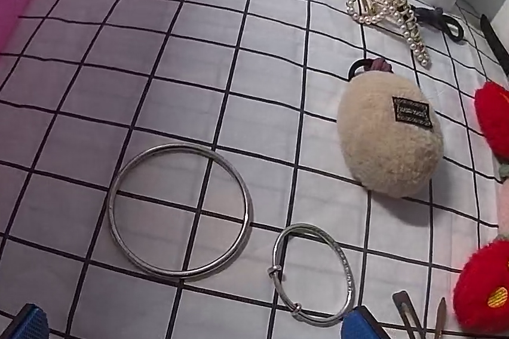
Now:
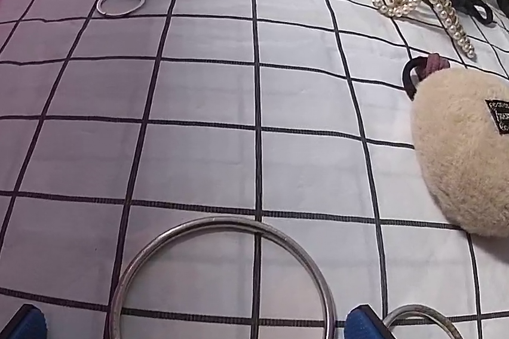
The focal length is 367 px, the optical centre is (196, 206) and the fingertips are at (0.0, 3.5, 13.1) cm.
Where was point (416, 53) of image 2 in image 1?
[370, 55]
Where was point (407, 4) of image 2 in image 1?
[377, 15]
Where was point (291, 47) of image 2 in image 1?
[267, 38]
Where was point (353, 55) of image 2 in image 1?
[314, 50]
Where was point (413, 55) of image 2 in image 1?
[367, 56]
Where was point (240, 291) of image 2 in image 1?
[192, 191]
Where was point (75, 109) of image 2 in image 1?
[104, 61]
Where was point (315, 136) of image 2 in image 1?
[265, 103]
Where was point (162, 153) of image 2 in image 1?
[158, 99]
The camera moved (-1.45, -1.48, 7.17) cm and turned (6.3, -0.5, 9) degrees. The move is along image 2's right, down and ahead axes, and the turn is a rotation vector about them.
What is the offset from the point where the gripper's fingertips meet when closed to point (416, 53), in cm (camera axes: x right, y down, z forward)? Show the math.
Same point in image 1: (370, 55)
Lens distortion: too large to triangulate
Depth by eye: about 17.7 cm
Right of the camera: about 13.2 cm
Down from the camera: about -9.2 cm
Offset = (right, down, depth) - fingertips = (13.2, -9.2, 17.7) - (0.0, 3.5, 13.1) = (13.2, -12.7, 4.6) cm
Would closing now pinch that exact spot? no
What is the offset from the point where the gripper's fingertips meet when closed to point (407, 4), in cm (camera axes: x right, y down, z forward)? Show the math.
Same point in image 1: (377, 15)
Lens distortion: too large to triangulate
Depth by eye: about 18.5 cm
Right of the camera: about 13.9 cm
Down from the camera: about -13.4 cm
Offset = (right, down, depth) - fingertips = (13.9, -13.4, 18.5) - (0.0, 3.5, 13.1) = (13.9, -16.9, 5.4) cm
Would closing now pinch that exact spot? no
